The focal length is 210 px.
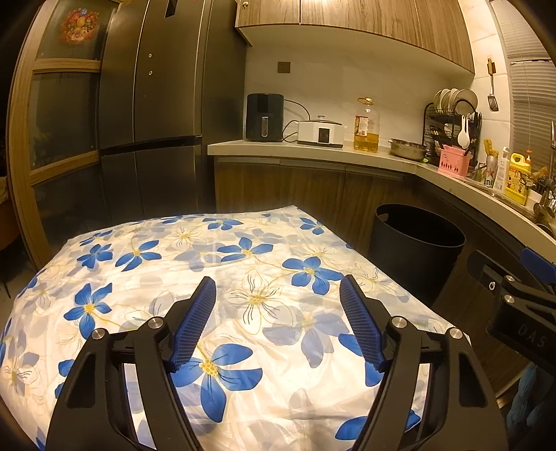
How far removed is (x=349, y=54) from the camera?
1066 millimetres

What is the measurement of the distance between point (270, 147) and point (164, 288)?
76.8 centimetres

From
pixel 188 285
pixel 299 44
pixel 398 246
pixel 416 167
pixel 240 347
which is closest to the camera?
pixel 240 347

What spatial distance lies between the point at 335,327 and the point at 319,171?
78.4 cm

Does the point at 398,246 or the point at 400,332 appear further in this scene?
the point at 398,246

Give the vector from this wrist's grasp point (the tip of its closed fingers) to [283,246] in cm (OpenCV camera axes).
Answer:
(1.3, 0.4, 28.8)

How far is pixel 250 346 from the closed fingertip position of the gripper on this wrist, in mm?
138

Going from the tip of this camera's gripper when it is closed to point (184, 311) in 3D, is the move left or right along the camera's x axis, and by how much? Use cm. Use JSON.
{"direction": "left", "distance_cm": 3.9}

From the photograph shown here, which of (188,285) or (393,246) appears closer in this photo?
(188,285)

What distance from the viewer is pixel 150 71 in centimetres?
66.9

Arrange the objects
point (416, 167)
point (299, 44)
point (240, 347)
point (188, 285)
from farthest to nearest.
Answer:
point (299, 44)
point (416, 167)
point (188, 285)
point (240, 347)

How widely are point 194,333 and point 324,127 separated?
3.799 feet

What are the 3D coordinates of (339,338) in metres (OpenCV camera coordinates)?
(0.078, 0.138, 0.232)

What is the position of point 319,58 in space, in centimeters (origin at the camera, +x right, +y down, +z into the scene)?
(29.3, -116.1, 111.6)

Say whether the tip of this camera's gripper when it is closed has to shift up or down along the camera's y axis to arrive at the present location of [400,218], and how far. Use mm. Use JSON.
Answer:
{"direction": "up", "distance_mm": 57}

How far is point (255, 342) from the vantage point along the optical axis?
0.223 metres

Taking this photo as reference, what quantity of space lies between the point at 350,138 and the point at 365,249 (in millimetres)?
782

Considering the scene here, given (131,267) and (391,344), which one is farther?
(131,267)

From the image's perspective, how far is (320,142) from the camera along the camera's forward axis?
1.071 m

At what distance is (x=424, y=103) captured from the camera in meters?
1.101

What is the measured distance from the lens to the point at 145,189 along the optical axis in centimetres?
93.2

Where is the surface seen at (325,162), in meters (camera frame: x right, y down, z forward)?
(0.218, -0.287, 0.904)

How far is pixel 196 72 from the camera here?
26.90 inches

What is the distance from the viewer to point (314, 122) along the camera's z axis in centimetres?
104.2

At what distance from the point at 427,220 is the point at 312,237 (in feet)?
1.036

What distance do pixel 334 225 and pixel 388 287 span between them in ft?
2.332

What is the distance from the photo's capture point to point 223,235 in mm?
452
